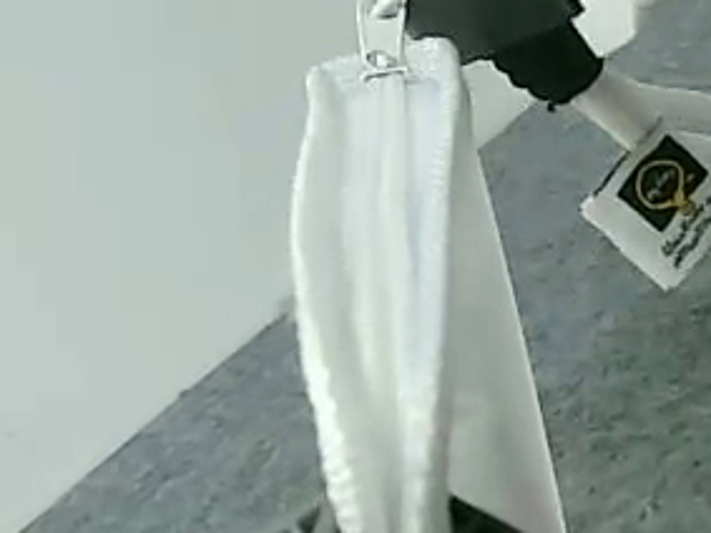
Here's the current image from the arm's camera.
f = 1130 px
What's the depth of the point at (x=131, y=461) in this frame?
approximately 0.599 metres

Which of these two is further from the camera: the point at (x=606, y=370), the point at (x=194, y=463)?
the point at (x=194, y=463)

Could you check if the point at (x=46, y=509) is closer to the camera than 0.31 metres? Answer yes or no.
no

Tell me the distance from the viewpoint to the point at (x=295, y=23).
approximately 0.598 metres

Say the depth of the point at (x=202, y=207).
approximately 0.610 metres

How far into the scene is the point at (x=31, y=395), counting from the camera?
approximately 0.606 metres

